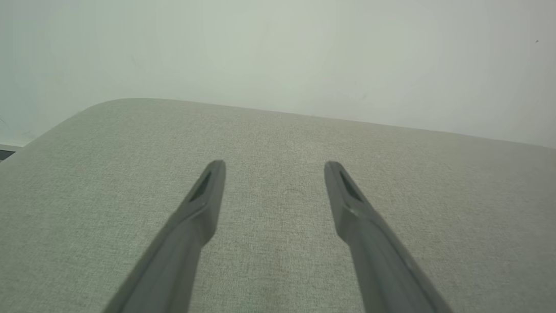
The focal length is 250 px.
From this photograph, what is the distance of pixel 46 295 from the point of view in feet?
0.514

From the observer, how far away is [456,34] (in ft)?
1.904

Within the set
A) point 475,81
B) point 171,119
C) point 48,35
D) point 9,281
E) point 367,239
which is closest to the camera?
point 367,239

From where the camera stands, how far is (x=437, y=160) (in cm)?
37.2

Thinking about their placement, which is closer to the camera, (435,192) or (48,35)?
(435,192)

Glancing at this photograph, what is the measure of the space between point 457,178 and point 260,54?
0.473 metres

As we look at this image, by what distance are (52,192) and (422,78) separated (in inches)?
29.64

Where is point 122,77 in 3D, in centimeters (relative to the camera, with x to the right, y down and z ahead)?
(-40.1, -20.4, 60.9)

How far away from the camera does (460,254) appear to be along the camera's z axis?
0.762 feet

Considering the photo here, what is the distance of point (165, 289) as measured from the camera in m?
0.058

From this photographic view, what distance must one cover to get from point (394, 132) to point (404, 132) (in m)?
0.023

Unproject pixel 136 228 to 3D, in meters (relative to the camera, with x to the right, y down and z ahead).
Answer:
(-0.125, 0.063, 0.209)

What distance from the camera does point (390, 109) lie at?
0.674m

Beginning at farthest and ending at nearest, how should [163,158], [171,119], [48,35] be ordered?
1. [48,35]
2. [171,119]
3. [163,158]

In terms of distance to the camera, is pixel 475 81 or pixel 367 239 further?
pixel 475 81

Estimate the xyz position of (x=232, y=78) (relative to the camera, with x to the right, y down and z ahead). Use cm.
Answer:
(-11.6, -19.9, 62.1)

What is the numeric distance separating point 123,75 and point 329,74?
20.58 inches

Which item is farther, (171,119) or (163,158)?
(171,119)

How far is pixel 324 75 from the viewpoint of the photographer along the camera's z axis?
623mm

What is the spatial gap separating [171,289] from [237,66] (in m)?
0.610

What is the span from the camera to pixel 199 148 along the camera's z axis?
317 mm

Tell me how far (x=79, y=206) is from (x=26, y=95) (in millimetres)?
677

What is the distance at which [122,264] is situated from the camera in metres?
0.183
